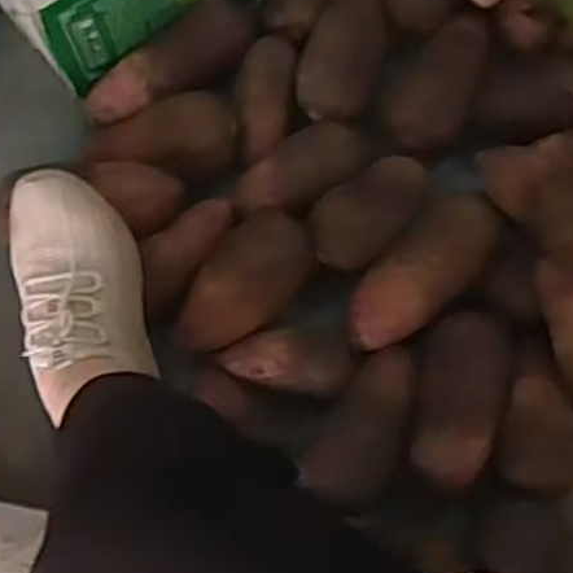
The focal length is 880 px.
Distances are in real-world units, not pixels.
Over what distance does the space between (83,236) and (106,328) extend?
0.243ft

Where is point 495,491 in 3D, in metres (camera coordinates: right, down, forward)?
(0.173, 0.169, 0.716)

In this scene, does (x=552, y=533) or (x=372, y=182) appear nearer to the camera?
(x=552, y=533)

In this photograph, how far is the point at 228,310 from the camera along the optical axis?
0.745m

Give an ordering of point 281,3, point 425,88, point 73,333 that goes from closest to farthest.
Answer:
point 73,333 < point 425,88 < point 281,3

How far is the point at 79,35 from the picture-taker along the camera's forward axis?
0.814 metres

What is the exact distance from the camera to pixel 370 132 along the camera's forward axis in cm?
79.4

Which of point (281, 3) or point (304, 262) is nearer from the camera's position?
point (304, 262)

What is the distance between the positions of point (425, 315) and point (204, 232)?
20.6 cm

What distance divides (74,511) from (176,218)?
42.4cm

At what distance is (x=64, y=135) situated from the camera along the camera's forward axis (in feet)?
2.838

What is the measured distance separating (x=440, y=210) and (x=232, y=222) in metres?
0.184

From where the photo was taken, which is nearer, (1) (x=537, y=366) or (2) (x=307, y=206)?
(1) (x=537, y=366)

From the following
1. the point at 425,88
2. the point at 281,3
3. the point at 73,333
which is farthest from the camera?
the point at 281,3

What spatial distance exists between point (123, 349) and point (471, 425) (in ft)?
0.931

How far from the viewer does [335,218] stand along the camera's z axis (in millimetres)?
785

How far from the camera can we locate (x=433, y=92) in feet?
2.520

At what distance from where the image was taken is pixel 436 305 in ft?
2.413

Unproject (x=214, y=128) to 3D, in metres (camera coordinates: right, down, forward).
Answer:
(-0.064, -0.141, 0.801)

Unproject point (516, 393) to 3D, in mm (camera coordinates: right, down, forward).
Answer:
(185, 86, 698)

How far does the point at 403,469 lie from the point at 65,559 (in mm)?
389

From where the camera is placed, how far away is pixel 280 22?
2.808 ft

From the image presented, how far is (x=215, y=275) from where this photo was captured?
756mm
